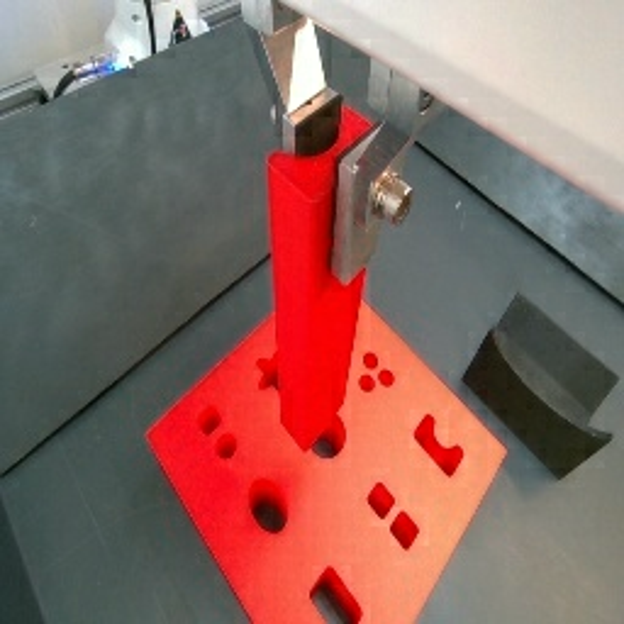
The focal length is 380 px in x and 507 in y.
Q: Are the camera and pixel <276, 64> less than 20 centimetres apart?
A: Yes.
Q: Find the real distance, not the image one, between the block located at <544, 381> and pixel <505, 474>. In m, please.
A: 0.103 metres.
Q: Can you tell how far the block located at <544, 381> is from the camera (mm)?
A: 426 millimetres.
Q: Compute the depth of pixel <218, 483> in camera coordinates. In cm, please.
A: 31.3 centimetres.
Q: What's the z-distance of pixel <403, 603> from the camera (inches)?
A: 11.0 inches.
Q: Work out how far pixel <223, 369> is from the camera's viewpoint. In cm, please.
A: 36.2 centimetres.
